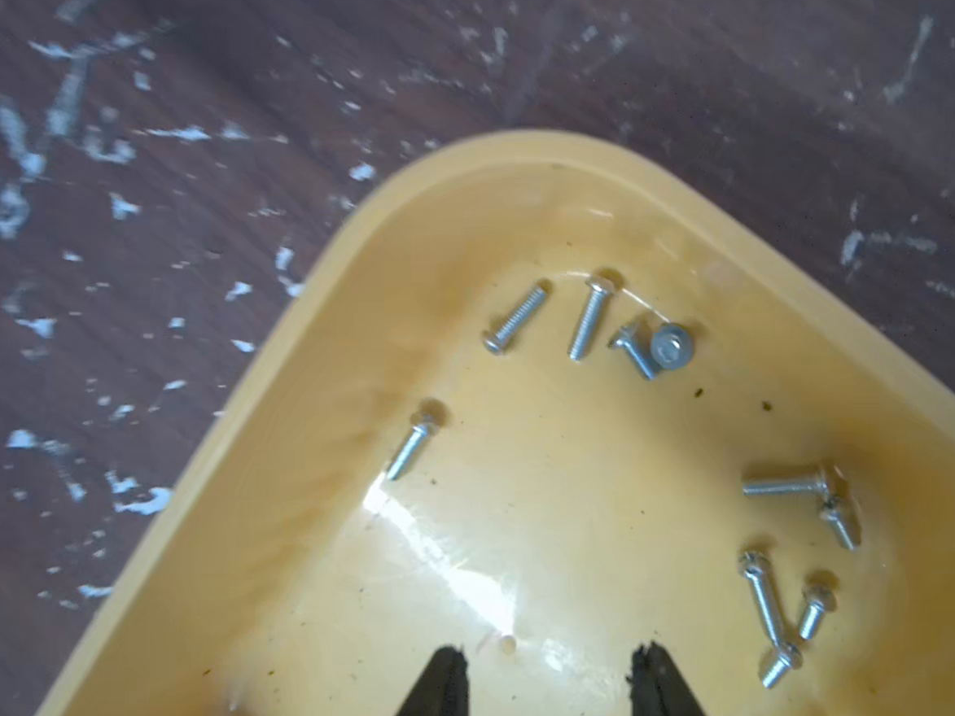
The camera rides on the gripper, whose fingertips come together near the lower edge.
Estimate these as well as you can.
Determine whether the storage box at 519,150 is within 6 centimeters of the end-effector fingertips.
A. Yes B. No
B
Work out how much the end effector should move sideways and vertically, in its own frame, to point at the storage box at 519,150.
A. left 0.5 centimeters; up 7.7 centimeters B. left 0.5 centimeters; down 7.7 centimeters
A
